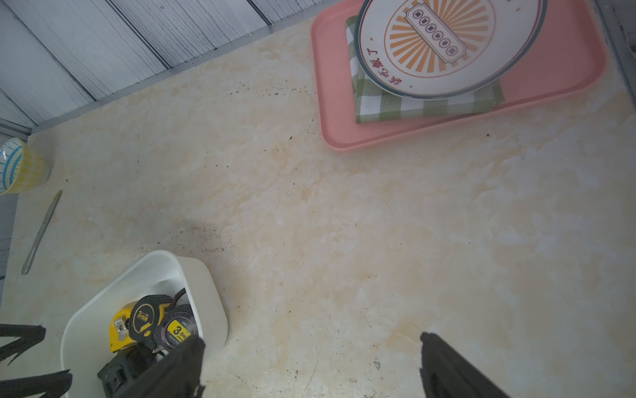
Figure out whether the plate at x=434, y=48 lies left or right of the hand. The plate lies to the gripper's right.
How far forward is the tape measure at x=149, y=310, measured from the fingertips along where the gripper points? (in cm) Counting only the direction the gripper points, the tape measure at x=149, y=310 is ahead of the jaw tips by 16.1 cm.
Sideways distance, fingertips to the tape measure at x=149, y=310? (in cm) The lateral offset of the tape measure at x=149, y=310 from the gripper fingertips is 23.7 cm left.
How far are the gripper fingertips from the pink tray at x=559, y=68? (in cm) The distance from the fingertips to the pink tray is 36.1 cm.
What is the forward (approach-axis) distance from the jaw tips to the plate? (in cm) Depth-wise, along the approach, the plate lies in front of the fingers by 24.7 cm.
